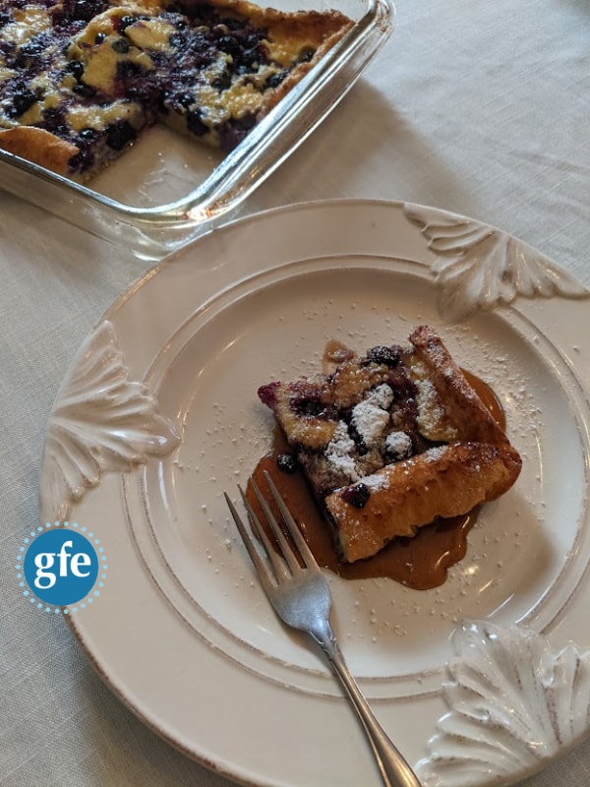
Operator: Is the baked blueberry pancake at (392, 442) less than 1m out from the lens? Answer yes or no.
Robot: yes
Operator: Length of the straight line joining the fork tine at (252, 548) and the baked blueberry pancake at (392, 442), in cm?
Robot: 7.8cm
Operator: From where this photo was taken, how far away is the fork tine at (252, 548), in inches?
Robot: 17.7in
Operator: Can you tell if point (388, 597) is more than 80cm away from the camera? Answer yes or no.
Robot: no
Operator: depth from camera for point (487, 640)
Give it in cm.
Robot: 42.4cm
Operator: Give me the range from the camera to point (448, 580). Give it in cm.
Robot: 45.2cm
